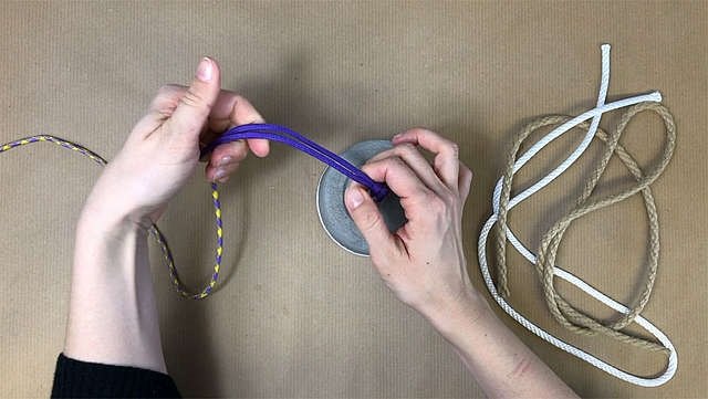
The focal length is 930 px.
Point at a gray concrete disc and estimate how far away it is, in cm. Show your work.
Pixel: (336, 200)
Opposite edges: (347, 250), (361, 142)
Apparent span = √((361 - 347)² + (250 - 142)²) = 109 px
True span ≈ 10.6 cm
Distance from the camera = focal length · true span / apparent span = 930 · 10.6 / 109 = 90.4 cm
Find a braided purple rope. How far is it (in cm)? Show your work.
Pixel: (301, 146)
Opposite edges: (230, 128), (387, 188)
Apparent span = √((387 - 230)² + (188 - 128)²) = 168 px
True span ≈ 14.5 cm
Distance from the camera = focal length · true span / apparent span = 930 · 14.5 / 168 = 80.3 cm
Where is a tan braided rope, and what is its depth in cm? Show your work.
Pixel: (587, 208)
Opposite edges: (570, 329), (632, 106)
Apparent span = √((632 - 570)² + (329 - 106)²) = 231 px
True span ≈ 22.7 cm
Distance from the camera = focal length · true span / apparent span = 930 · 22.7 / 231 = 91.4 cm
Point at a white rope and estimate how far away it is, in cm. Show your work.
Pixel: (556, 270)
Opposite edges: (590, 363), (603, 44)
Apparent span = √((603 - 590)² + (363 - 44)²) = 319 px
True span ≈ 31.5 cm
Distance from the camera = focal length · true span / apparent span = 930 · 31.5 / 319 = 91.8 cm
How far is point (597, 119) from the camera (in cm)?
92.3
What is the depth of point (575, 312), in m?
0.906
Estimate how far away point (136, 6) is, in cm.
92.6
